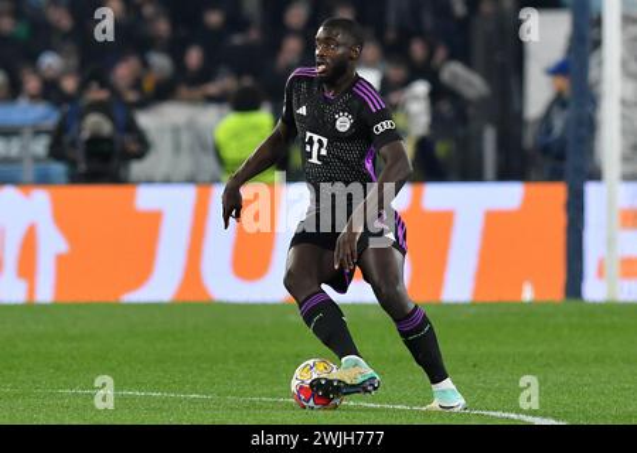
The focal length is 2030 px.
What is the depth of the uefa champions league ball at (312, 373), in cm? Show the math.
Edges: (315, 358), (315, 409)
Actual span ~ 25.7 cm
Span in the image = 409 - 358 = 51 px
Depth = focal length * actual span / span in the image = 2030 * 25.7 / 51 = 1023.0 cm
